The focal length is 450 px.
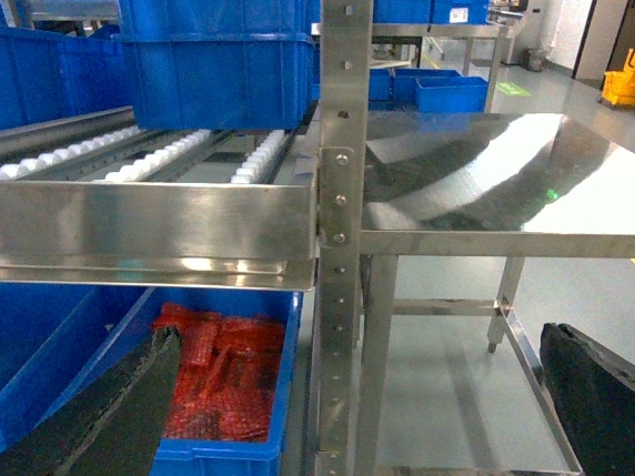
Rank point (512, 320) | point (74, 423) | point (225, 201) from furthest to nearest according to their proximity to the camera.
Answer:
point (512, 320)
point (225, 201)
point (74, 423)

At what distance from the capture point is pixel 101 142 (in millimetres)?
750

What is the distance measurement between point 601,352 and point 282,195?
0.297 m

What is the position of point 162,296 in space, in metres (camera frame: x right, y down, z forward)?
(-0.364, 0.139, 1.051)

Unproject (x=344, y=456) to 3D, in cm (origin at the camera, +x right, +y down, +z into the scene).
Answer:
(4.8, 38.6, 78.4)

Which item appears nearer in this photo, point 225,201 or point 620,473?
point 620,473

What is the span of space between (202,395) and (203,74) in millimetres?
590

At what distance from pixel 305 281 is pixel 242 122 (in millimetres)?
530

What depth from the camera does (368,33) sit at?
1.434ft

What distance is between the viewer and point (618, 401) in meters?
0.078

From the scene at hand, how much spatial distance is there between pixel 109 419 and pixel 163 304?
103.4 centimetres

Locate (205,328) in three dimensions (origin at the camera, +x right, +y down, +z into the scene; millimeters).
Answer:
(-245, 200, 982)

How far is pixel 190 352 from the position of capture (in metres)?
0.919

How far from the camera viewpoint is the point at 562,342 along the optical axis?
94mm

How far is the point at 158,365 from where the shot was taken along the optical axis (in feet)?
0.281

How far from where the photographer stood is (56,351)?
853 millimetres

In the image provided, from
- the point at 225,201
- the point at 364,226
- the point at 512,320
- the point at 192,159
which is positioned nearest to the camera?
the point at 225,201

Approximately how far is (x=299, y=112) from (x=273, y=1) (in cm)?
19.9

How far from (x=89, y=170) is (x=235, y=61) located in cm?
32.3

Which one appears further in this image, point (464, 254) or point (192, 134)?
point (192, 134)

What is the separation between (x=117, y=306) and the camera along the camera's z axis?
111.9 cm

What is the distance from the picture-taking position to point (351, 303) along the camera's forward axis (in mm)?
608
